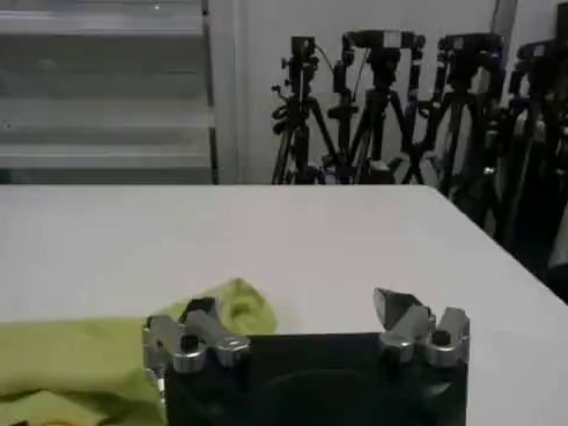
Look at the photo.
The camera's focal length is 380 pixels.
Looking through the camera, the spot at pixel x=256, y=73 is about 5.2 feet away.
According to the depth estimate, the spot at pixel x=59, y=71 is 4.7 feet from the camera.
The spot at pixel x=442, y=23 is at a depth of 5.2 feet.
